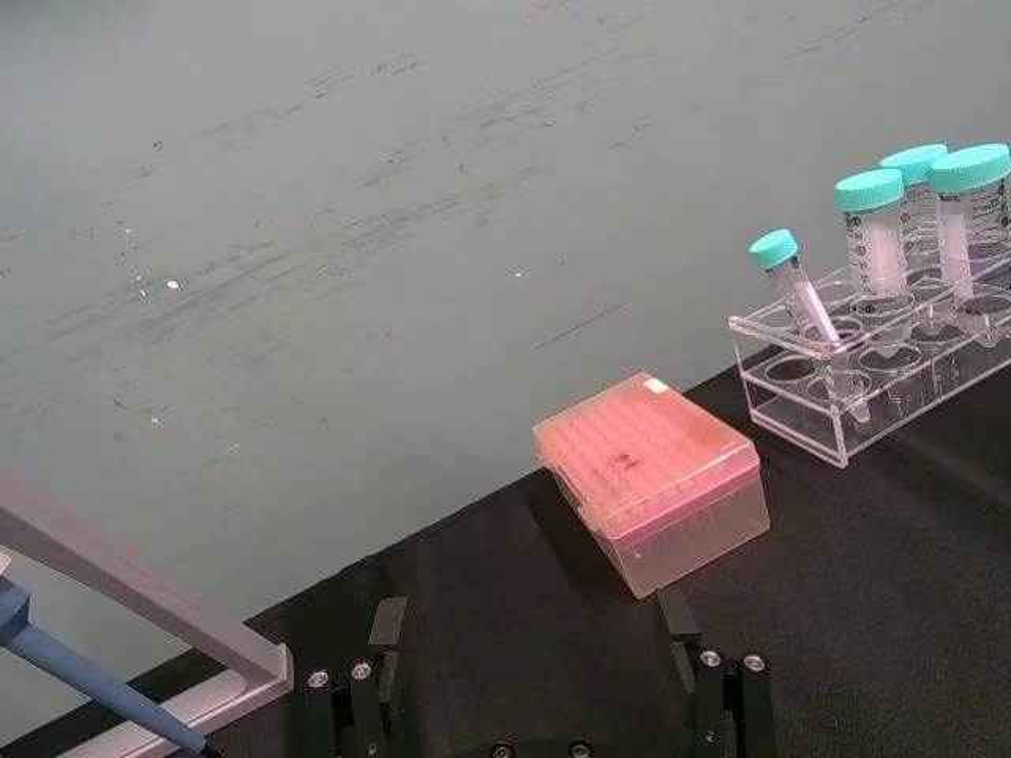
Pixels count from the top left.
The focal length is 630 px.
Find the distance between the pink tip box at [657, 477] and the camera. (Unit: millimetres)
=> 298 mm
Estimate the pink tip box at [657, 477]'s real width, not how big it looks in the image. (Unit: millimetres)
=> 86 mm
